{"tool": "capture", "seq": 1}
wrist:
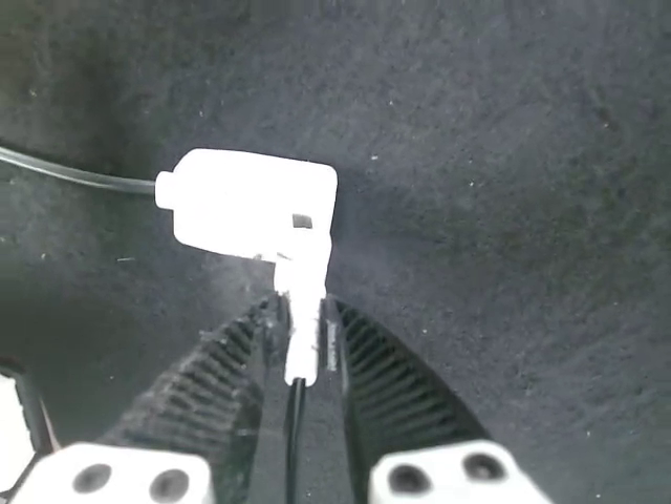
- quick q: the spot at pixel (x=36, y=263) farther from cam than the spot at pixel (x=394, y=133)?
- yes
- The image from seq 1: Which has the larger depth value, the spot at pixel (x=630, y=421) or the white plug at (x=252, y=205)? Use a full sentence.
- Seen from the camera, of the spot at pixel (x=630, y=421) and the white plug at (x=252, y=205) the further one is the spot at pixel (x=630, y=421).
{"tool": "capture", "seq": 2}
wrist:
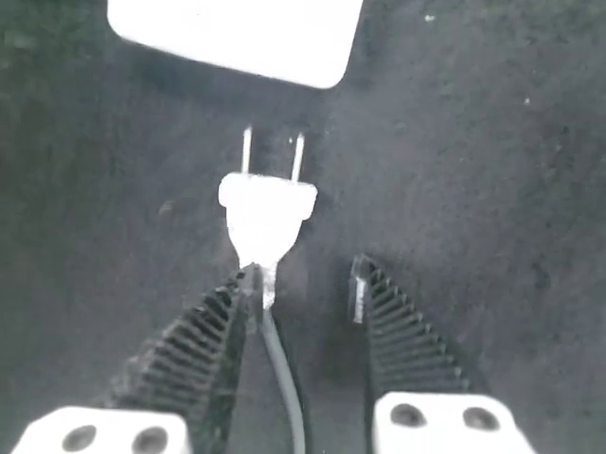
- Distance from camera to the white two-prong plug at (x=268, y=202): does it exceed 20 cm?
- no
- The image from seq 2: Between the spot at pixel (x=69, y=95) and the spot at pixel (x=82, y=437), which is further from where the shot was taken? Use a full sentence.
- Looking at the spot at pixel (x=82, y=437) and the spot at pixel (x=69, y=95), the one further back is the spot at pixel (x=69, y=95).
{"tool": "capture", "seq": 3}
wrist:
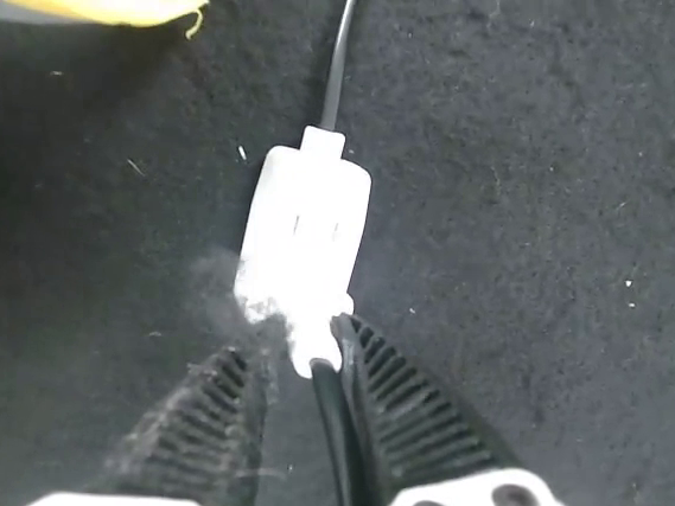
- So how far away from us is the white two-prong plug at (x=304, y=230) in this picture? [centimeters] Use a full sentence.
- From where the picture was taken, the white two-prong plug at (x=304, y=230) is about 14.6 cm away.
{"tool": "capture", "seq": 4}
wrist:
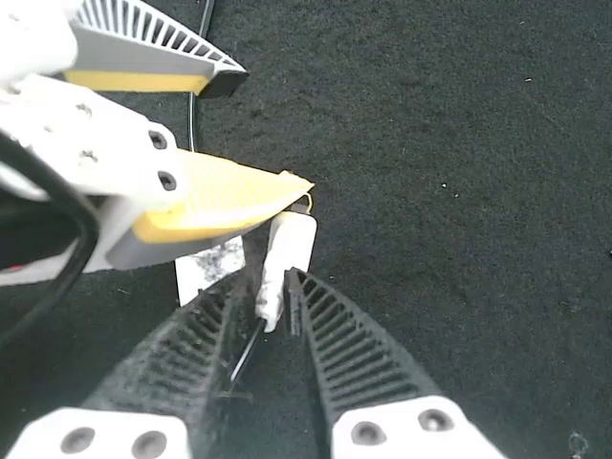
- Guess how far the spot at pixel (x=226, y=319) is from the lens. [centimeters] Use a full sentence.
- The distance from the camera to the spot at pixel (x=226, y=319) is 10.5 cm.
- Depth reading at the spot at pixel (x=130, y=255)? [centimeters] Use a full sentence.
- The distance from the camera to the spot at pixel (x=130, y=255) is 10.3 cm.
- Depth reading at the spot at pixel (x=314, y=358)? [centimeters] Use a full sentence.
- The depth of the spot at pixel (x=314, y=358) is 9.5 cm.
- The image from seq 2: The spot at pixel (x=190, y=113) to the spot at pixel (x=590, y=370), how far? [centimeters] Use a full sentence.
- The distance separating the spot at pixel (x=190, y=113) and the spot at pixel (x=590, y=370) is roughly 14.4 cm.
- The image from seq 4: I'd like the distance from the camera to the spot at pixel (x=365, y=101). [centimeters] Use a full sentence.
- The camera is separated from the spot at pixel (x=365, y=101) by 23.4 cm.
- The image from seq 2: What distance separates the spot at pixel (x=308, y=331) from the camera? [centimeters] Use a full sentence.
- Along the camera's viewing axis, the spot at pixel (x=308, y=331) is 13.2 cm out.
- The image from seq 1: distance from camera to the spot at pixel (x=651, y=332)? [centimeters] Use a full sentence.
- Measured from the camera, the spot at pixel (x=651, y=332) is 17.3 cm away.
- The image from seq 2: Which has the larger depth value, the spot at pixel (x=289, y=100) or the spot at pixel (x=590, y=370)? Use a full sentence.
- Given the spot at pixel (x=289, y=100) and the spot at pixel (x=590, y=370), the farther one from the lens is the spot at pixel (x=590, y=370).
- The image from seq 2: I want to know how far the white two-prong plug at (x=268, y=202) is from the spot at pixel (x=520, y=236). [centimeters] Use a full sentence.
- The distance of the white two-prong plug at (x=268, y=202) from the spot at pixel (x=520, y=236) is about 7.0 cm.
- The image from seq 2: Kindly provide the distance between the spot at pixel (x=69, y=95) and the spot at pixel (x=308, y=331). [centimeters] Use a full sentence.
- The spot at pixel (x=308, y=331) lies at a distance from the spot at pixel (x=69, y=95) of about 9.2 cm.
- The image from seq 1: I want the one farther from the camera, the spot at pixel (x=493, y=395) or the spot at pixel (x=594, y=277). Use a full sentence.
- Of the spot at pixel (x=493, y=395) and the spot at pixel (x=594, y=277), the more distant from the viewpoint is the spot at pixel (x=493, y=395).
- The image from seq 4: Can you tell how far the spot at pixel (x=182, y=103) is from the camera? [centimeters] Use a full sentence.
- The z-distance from the camera to the spot at pixel (x=182, y=103) is 21.7 cm.
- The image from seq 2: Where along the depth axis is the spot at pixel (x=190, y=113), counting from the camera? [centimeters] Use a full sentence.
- The depth at the spot at pixel (x=190, y=113) is 10.8 cm.
